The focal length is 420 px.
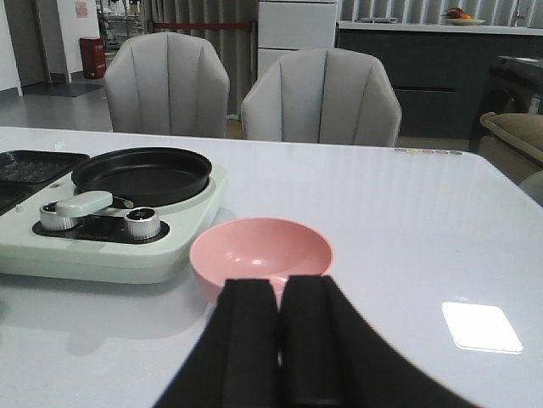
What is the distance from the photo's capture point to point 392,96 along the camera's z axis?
3.988 ft

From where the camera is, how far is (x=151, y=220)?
1.305 feet

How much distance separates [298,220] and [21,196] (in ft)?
1.101

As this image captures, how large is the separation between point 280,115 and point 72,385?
3.626 feet

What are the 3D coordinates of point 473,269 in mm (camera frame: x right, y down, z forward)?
(230, 85, 476)

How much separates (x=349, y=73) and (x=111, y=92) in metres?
0.930

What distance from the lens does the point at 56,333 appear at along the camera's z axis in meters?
0.365

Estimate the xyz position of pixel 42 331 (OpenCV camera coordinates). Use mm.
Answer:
(-198, 119, 368)

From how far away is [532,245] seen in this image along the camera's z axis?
1.744ft

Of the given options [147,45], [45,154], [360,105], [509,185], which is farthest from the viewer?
[147,45]

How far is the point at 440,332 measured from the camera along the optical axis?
381 mm

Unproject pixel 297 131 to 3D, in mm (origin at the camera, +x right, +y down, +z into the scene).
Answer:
(92, -204, 1357)

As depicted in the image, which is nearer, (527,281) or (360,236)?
(527,281)

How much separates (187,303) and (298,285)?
32.3cm

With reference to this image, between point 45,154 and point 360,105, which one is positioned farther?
point 360,105

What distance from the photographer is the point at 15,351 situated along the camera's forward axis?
0.346 metres

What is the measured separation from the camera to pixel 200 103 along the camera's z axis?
1.761 metres

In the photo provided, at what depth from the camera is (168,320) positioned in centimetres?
38.5

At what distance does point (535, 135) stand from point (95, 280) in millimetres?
1428

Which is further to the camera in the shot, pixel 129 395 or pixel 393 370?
pixel 129 395

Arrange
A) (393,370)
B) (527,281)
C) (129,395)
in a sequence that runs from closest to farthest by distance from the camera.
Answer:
(393,370)
(129,395)
(527,281)

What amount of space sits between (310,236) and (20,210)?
30.7 cm

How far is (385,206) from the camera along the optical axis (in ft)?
2.042
